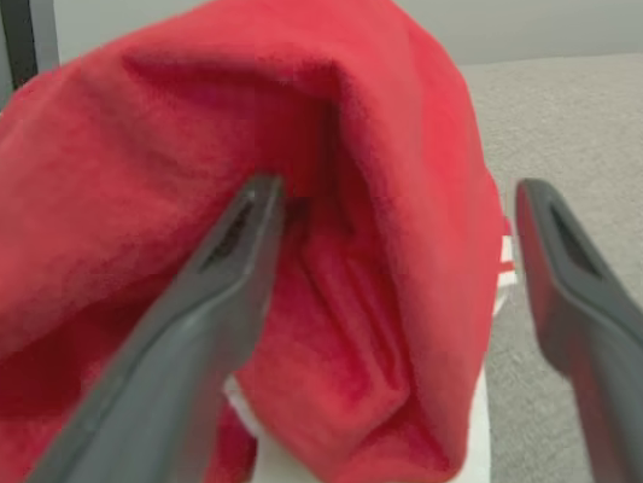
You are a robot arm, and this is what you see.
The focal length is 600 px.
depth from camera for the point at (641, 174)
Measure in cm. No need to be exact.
Depth: 31 centimeters.
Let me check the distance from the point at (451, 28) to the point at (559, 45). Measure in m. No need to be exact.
Roughly 0.24 meters.
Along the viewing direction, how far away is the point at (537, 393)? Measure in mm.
It's about 192 millimeters away.
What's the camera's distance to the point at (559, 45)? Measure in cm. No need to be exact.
The camera is 88 centimeters from the point at (559, 45).
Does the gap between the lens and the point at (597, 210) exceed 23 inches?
No
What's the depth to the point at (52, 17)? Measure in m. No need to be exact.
Close to 0.53 meters.
